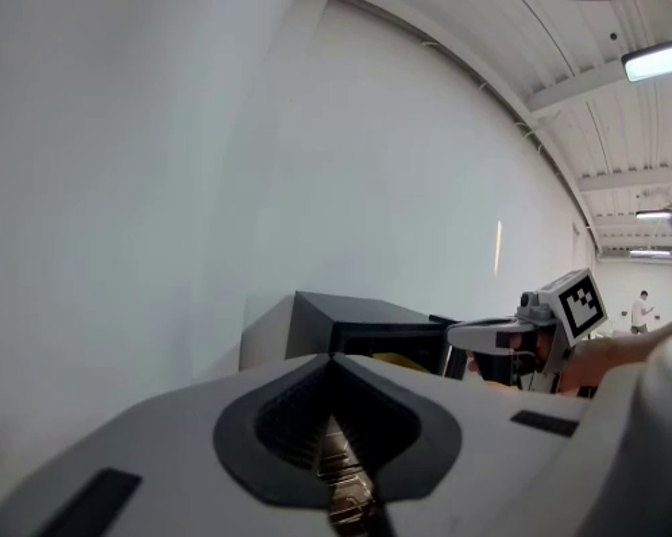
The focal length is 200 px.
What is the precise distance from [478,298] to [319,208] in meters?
1.135

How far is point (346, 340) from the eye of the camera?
0.404m

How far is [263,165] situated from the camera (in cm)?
62.9

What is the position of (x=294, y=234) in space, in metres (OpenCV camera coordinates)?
(-0.149, -0.125, 0.719)

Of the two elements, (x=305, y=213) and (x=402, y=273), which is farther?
(x=402, y=273)

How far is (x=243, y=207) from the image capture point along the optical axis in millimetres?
605

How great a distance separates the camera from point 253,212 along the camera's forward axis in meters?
0.622

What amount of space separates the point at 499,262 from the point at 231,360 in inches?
65.73

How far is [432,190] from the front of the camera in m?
0.949

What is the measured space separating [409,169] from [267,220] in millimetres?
706

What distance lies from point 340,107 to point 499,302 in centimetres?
161.6

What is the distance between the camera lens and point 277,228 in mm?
692

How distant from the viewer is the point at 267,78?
59.7cm

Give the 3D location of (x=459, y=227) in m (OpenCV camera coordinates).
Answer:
(0.697, -0.225, 1.040)

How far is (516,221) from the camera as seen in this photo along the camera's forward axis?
51.83 inches

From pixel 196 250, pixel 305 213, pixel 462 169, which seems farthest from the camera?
pixel 462 169

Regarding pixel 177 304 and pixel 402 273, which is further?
pixel 402 273

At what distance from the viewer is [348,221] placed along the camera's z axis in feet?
2.608

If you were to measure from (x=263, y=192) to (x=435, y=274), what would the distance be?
0.880 metres

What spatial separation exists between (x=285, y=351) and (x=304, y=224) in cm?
48.6

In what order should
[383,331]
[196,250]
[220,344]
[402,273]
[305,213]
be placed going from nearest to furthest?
[383,331], [196,250], [220,344], [305,213], [402,273]

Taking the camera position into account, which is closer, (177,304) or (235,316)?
(177,304)

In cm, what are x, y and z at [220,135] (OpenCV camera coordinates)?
(-35.6, -41.0, 50.2)
